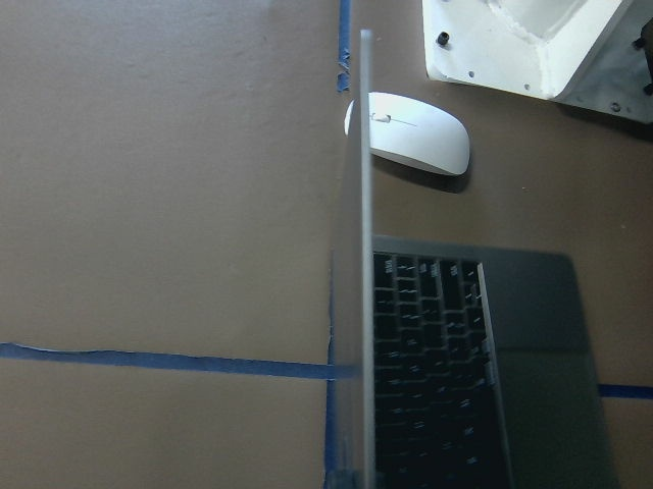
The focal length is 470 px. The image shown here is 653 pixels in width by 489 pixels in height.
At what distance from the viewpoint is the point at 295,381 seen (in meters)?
0.327

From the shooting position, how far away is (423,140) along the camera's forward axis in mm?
391

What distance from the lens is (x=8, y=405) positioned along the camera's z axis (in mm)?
283

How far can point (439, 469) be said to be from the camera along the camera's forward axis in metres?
0.320

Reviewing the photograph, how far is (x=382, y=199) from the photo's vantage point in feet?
1.275

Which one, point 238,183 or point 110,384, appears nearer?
point 110,384

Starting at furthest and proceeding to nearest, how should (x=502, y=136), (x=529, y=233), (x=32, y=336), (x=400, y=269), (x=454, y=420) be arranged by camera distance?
(x=502, y=136)
(x=529, y=233)
(x=400, y=269)
(x=454, y=420)
(x=32, y=336)

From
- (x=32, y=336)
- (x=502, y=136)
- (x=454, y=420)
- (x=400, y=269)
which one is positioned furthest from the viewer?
(x=502, y=136)

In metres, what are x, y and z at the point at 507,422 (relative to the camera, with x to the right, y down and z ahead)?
(0.130, 0.126, 0.341)

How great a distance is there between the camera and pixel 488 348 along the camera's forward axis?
14.03 inches

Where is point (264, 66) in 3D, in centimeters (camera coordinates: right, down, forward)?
(-5.3, -15.3, 40.1)

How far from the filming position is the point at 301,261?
1.165 ft

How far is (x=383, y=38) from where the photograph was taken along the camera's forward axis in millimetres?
442

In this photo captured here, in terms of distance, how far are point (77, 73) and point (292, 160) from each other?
17.4 centimetres

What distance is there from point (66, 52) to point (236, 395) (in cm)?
28.7

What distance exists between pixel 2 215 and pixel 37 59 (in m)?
0.126

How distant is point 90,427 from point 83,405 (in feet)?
0.045

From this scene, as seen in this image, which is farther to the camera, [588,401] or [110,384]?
[588,401]

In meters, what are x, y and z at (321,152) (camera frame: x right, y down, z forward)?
(-0.004, -0.078, 0.389)

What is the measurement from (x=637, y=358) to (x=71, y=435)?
0.432 meters

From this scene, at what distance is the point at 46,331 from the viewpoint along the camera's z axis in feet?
0.985

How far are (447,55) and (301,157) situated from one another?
0.182 metres

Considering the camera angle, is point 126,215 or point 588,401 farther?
point 588,401
